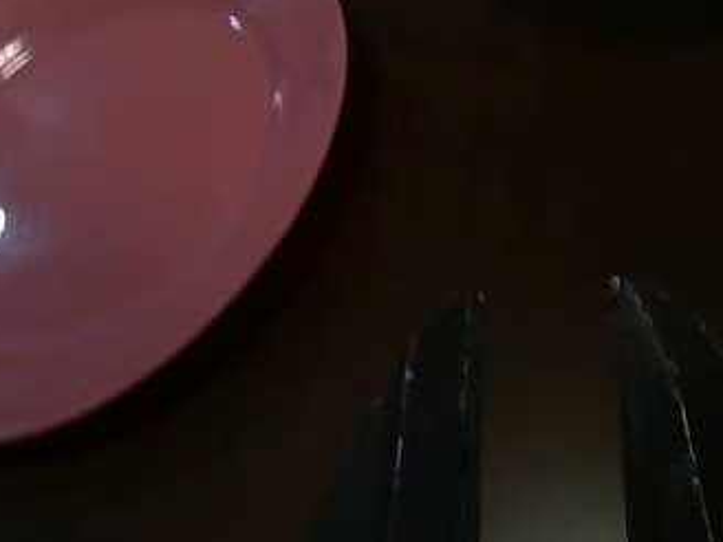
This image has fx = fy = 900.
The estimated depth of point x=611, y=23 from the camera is 10 in.
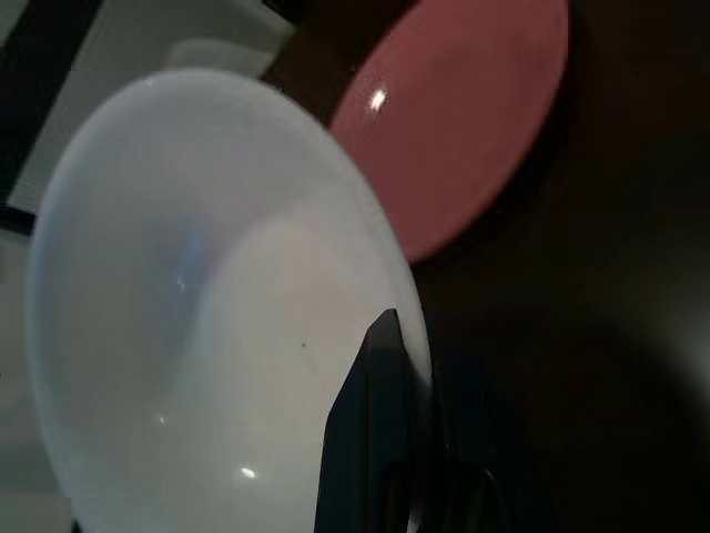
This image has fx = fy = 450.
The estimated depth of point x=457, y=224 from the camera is 9 in.
